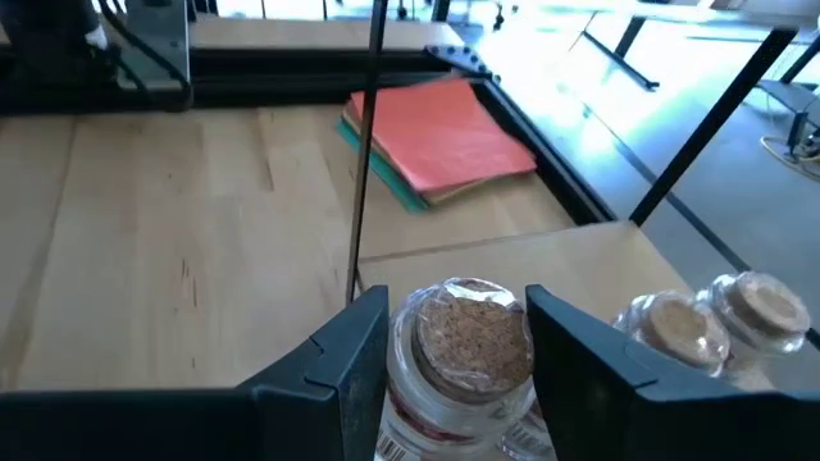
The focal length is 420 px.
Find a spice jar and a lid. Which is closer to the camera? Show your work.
Spice jar: pixel (668, 320), depth ≈ 15.7 cm
Lid: pixel (470, 341), depth ≈ 9.5 cm
Compare the depths: 9.5 < 15.7
Answer: lid
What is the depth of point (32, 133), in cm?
30.4
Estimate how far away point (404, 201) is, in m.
0.324
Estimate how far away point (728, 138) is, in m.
2.339
